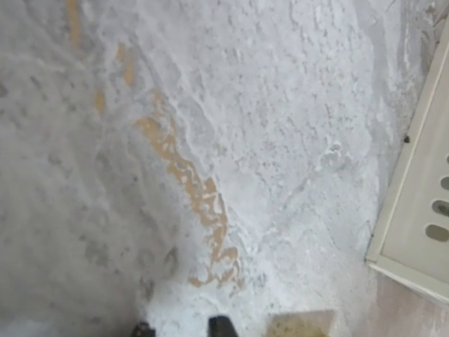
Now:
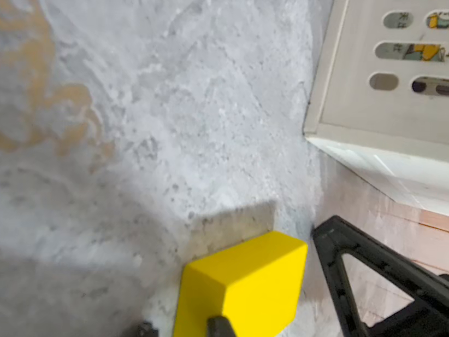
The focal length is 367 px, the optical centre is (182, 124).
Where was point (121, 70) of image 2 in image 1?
[254, 235]
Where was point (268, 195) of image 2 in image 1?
[332, 309]
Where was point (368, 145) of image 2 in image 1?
[420, 285]
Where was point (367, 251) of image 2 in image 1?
moved
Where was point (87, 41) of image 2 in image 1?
[241, 222]
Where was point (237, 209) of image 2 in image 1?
[309, 320]
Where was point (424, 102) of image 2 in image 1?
out of view
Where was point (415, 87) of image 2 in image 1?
out of view
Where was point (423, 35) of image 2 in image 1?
out of view
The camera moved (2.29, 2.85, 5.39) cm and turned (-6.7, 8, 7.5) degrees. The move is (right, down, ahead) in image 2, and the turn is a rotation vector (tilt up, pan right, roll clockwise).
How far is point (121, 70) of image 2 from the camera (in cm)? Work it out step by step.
Match in image 1: (254, 235)
Lens distortion: small, but non-square pixels can throw off triangulation
Estimated depth ≈ 7.7 cm
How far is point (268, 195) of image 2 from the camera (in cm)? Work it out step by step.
Match in image 1: (332, 309)
Lens distortion: small, but non-square pixels can throw off triangulation
Estimated depth ≈ 14.3 cm
